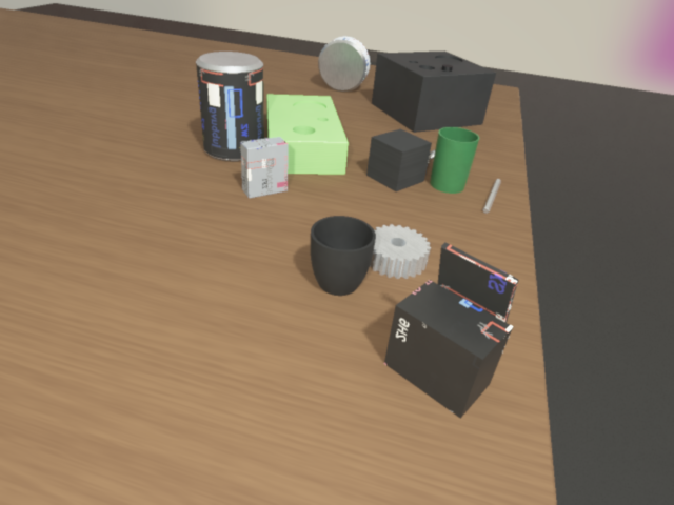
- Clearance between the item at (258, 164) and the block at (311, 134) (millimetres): 26
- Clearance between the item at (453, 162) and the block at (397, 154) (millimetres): 5
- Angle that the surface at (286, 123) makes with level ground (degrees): 0
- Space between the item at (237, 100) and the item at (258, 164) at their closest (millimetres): 65
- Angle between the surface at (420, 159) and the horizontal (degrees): 90
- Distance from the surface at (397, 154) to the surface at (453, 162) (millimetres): 63
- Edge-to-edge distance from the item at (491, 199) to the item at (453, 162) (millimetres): 29
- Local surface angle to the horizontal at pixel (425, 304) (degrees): 0
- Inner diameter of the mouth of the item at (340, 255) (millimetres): 47
